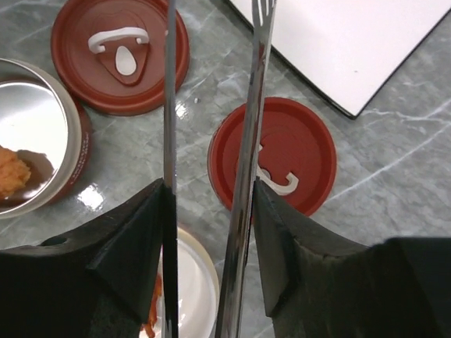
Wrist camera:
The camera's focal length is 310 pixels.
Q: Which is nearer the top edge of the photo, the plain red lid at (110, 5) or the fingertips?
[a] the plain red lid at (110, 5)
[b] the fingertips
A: a
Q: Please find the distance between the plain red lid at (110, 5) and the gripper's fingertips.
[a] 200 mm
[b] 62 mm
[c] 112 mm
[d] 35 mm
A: a
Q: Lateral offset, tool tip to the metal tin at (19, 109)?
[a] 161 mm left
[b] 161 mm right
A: a
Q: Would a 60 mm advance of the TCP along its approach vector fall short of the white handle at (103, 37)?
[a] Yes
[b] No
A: a
